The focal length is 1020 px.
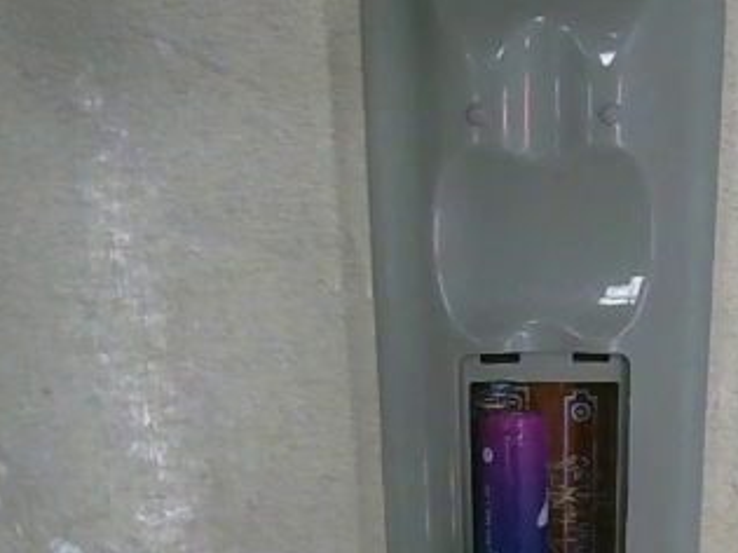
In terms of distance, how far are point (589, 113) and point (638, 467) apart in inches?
2.01

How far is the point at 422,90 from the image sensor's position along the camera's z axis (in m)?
0.137

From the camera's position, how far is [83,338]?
0.169 metres

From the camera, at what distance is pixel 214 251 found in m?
0.164

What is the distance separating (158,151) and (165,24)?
1.8cm

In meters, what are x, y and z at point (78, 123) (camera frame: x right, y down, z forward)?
(-0.042, -0.022, 0.162)

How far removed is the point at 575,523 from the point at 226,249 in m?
0.068

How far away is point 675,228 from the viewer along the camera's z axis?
138 millimetres

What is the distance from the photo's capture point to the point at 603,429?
0.142 m

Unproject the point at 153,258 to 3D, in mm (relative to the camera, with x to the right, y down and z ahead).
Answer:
(-32, -2, 165)

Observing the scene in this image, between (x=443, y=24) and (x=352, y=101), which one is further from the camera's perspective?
(x=352, y=101)

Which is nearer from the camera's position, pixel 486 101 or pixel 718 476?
pixel 486 101

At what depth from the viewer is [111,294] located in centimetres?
16.7

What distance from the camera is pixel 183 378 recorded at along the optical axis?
0.169 metres

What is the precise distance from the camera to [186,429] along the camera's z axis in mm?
171

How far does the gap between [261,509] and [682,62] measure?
98mm

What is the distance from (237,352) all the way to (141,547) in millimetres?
38

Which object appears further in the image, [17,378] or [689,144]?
[17,378]

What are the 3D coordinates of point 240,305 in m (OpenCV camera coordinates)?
(-0.019, 0.005, 0.166)

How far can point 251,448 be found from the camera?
0.170 metres
